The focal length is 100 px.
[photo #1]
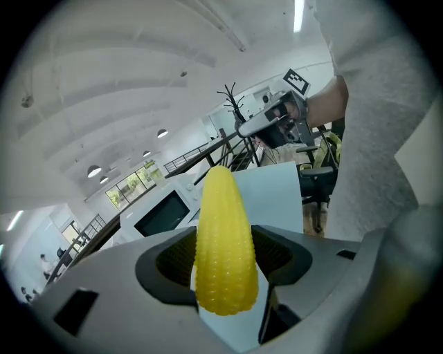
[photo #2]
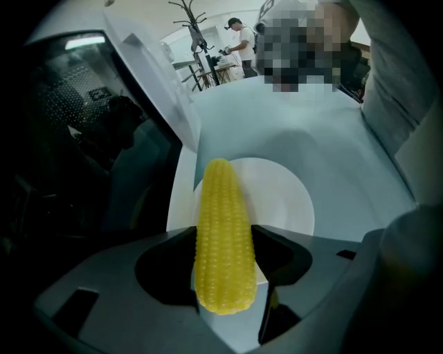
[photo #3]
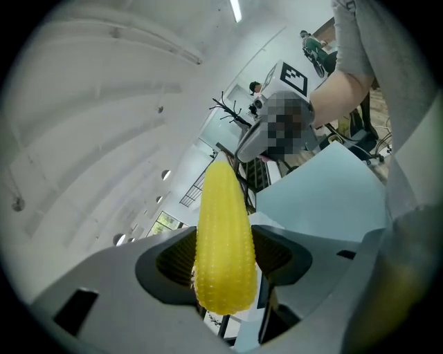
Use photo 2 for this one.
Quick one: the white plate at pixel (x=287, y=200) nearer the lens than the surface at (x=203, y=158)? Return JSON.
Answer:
{"estimate": true}
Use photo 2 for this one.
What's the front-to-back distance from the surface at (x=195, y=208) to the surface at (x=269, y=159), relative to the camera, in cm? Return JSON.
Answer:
{"estimate_cm": 2.2}
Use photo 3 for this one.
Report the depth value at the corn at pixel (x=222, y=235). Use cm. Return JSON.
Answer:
{"estimate_cm": 7.5}
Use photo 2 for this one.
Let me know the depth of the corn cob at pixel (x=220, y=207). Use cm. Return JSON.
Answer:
{"estimate_cm": 9.4}
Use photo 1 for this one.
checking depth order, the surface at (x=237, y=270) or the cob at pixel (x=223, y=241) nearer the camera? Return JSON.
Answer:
{"estimate": "surface at (x=237, y=270)"}
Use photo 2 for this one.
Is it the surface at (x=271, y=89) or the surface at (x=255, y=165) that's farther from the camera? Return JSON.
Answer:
{"estimate": "surface at (x=271, y=89)"}
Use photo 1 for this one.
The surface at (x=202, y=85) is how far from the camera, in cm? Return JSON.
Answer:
{"estimate_cm": 340.3}
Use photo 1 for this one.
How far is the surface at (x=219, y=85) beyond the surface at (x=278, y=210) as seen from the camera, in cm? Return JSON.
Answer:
{"estimate_cm": 282.6}
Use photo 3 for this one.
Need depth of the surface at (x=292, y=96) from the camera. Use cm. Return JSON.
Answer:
{"estimate_cm": 10.9}
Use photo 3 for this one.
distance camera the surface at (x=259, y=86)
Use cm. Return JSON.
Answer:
{"estimate_cm": 142.3}
